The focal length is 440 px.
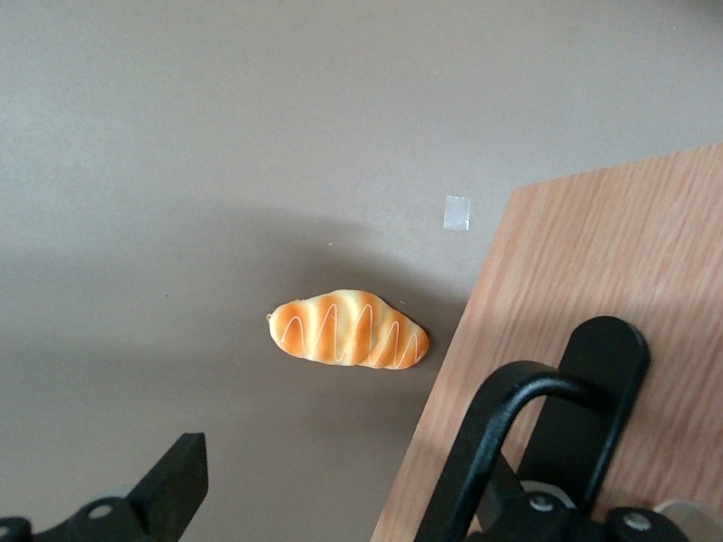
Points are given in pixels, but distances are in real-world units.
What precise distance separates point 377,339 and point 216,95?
23.0cm

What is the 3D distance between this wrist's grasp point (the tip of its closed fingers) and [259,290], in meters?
0.213

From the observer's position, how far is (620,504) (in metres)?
0.120

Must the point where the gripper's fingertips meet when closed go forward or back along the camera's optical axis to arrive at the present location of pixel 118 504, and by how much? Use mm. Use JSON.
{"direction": "back", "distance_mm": 59}

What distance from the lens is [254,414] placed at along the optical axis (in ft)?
1.197

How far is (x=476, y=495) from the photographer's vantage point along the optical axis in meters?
0.114

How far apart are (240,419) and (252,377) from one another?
3.6cm

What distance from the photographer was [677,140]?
1.463ft

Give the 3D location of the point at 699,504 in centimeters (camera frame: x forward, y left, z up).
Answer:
(10.5, -8.0, -5.4)

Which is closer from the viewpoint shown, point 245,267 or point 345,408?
point 245,267

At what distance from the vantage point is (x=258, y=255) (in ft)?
1.170

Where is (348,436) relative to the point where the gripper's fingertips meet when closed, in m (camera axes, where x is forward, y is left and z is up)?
(0.222, 0.003, -0.087)

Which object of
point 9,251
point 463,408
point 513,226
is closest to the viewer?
point 463,408

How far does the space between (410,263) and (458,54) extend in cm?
19.0

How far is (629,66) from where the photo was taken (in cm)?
42.7

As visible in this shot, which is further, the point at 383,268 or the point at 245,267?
the point at 383,268

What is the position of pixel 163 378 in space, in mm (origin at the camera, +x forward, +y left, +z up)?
(346, 160, -80)

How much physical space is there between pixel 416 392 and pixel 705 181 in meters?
0.298

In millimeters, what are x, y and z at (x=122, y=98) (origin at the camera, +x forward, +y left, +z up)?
(326, 182, 134)

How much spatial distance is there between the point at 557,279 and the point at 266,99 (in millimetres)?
274

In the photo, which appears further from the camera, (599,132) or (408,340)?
(599,132)

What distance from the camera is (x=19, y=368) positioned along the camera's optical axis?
1.057ft

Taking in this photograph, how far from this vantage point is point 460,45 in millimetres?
386

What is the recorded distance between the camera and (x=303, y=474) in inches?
14.89

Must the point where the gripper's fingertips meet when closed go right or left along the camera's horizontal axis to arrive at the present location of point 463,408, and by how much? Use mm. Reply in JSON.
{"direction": "right", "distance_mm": 57}

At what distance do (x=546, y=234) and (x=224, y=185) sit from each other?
0.251m

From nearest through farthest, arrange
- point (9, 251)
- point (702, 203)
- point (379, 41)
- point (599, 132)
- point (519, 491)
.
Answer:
point (519, 491)
point (702, 203)
point (9, 251)
point (379, 41)
point (599, 132)
